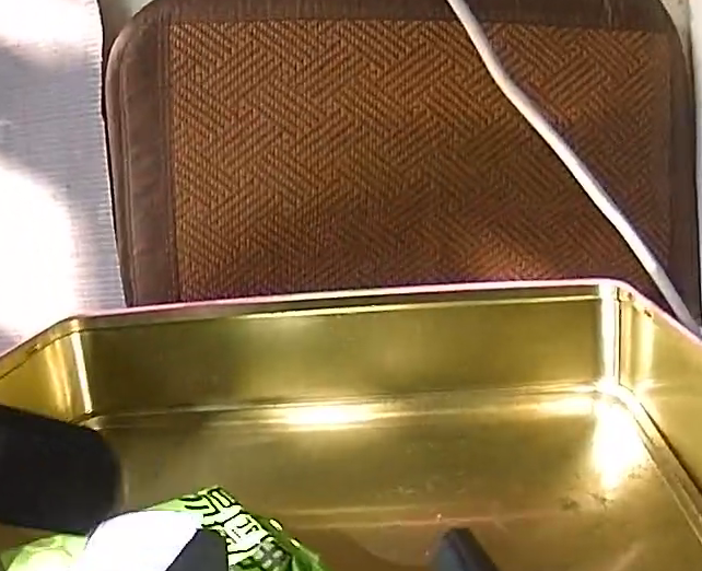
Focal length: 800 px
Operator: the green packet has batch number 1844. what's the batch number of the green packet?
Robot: it's 1844
Operator: How far away does the tin box located at [348, 300] sit from the point where this was shot?
Robot: The camera is 423 mm from the tin box located at [348, 300].
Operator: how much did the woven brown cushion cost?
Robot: can't tell from the photo
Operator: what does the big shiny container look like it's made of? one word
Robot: metal
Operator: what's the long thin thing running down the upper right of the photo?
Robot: a white cable
Operator: Need depth of the green packet located at [261, 561] from the camera.
Robot: That's 249 mm.
